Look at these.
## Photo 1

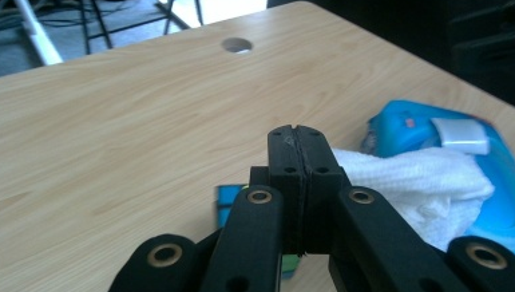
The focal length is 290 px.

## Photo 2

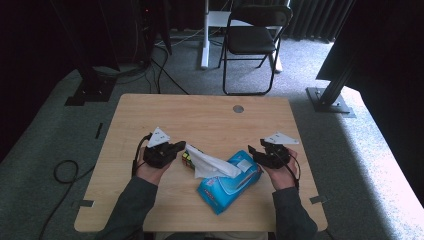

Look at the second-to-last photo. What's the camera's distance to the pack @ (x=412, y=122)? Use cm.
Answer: 26.4 cm.
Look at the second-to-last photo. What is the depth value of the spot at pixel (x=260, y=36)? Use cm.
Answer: 49.0 cm.
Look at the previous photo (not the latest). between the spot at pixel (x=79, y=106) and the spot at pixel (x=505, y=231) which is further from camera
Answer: The spot at pixel (x=79, y=106).
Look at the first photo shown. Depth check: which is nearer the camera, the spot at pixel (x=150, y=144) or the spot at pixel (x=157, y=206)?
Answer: The spot at pixel (x=157, y=206).
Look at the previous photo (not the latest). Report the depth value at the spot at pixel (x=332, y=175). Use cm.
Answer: 7.9 cm.
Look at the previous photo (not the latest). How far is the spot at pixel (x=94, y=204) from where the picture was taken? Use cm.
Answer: 25.9 cm.
